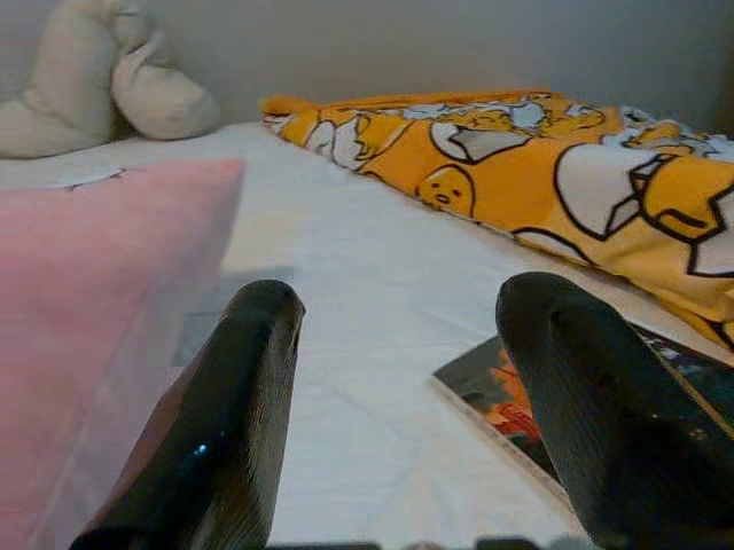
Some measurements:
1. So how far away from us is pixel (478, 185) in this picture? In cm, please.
55.6 centimeters, roughly.
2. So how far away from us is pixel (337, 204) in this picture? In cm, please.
66.0 centimeters, roughly.
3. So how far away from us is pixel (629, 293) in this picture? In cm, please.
40.0 centimeters, roughly.
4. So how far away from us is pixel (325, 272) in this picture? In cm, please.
48.8 centimeters, roughly.
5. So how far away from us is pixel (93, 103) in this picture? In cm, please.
101.1 centimeters, roughly.
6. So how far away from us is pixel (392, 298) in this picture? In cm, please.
43.3 centimeters, roughly.
